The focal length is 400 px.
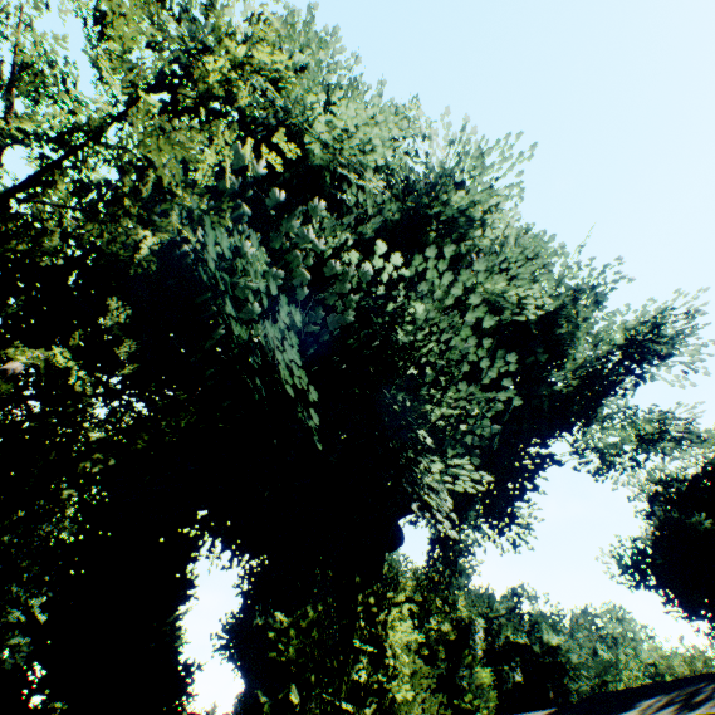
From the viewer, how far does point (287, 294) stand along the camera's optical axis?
47.1ft

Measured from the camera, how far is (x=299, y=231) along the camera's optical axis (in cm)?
1172

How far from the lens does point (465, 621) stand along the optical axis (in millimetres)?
44147

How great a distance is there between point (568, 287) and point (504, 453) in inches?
490

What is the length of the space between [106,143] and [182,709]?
1079 inches

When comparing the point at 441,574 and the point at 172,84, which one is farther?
the point at 441,574

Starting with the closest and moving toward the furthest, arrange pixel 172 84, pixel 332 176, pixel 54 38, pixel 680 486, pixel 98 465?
pixel 98 465 < pixel 54 38 < pixel 172 84 < pixel 332 176 < pixel 680 486

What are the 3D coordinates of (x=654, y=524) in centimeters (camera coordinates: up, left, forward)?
(-1408, -2498, 3329)

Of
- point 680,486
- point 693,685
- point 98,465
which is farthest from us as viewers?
point 680,486

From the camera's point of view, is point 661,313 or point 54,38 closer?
point 54,38

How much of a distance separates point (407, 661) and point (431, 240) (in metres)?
18.9

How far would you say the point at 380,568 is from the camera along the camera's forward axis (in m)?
18.8

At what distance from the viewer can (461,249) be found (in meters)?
22.8

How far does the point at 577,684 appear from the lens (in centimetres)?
4787

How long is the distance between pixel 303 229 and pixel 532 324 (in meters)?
17.7

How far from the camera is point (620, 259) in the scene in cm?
2640

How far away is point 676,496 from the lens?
3823 cm

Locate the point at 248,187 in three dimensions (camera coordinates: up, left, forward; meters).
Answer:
(5.20, 3.35, 12.59)

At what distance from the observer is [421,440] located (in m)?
14.2

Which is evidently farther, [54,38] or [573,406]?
[573,406]

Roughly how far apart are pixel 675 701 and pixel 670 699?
82 centimetres

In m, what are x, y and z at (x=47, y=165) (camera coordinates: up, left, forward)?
(3.92, 6.33, 8.38)

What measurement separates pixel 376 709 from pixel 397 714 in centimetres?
67
